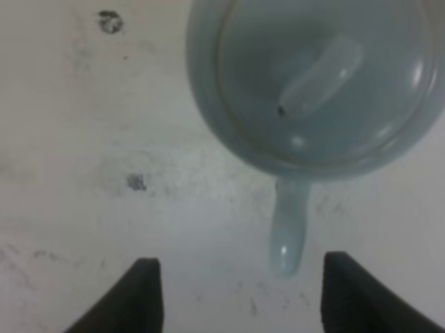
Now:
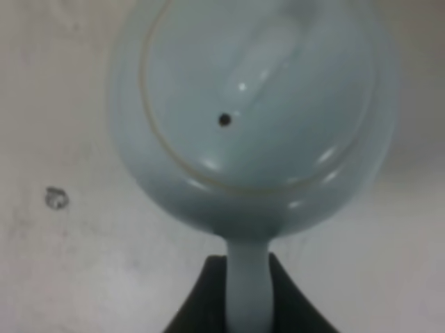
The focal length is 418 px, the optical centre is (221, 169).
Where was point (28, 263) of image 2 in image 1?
[98, 96]
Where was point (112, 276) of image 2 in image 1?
[178, 96]
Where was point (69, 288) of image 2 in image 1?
[140, 114]
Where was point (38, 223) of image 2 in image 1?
[97, 52]
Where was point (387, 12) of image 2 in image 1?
out of view
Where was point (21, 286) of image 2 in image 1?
[97, 120]
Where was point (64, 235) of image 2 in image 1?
[124, 61]
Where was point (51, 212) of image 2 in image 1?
[107, 39]
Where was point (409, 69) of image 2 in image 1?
out of view
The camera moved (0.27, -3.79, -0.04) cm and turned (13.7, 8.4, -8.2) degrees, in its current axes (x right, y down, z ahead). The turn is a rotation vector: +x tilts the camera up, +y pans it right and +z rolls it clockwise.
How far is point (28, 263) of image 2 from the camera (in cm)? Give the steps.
In image 1: (98, 96)
Lens distortion: small
Corrected for the turn = (98, 96) rotated by (-13.7, -8.4, 8.2) degrees = (36, 173)
Disparity in y = 173 - 263 = -90 px
Pixels from centre = 173 - 169 = 4 px
Depth = (focal length × move down - pixels from centre × move ahead) / disparity = (418 × (-3.79) - 4 × (-0.04)) / (-90) = (-1584.22 - (-0.16)) / (-90) = -1584.06 / (-90) = 17.6 cm
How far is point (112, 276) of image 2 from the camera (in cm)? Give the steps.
In image 1: (178, 96)
Lens distortion: small
Corrected for the turn = (178, 96) rotated by (-13.7, -8.4, 8.2) degrees = (120, 186)
Disparity in y = 186 - 276 = -90 px
Pixels from centre = 186 - 169 = 17 px
Depth = (focal length × move down - pixels from centre × move ahead) / disparity = (418 × (-3.79) - 17 × (-0.04)) / (-90) = (-1584.22 - (-0.68)) / (-90) = -1583.54 / (-90) = 17.6 cm
